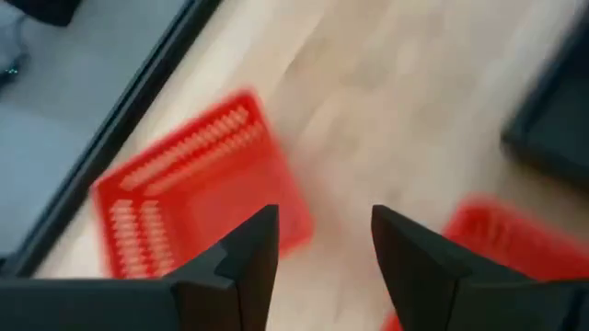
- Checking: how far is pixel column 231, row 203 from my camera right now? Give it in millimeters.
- 259 mm
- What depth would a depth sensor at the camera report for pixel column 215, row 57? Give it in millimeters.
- 296 mm
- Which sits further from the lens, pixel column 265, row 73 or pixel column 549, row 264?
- pixel column 265, row 73
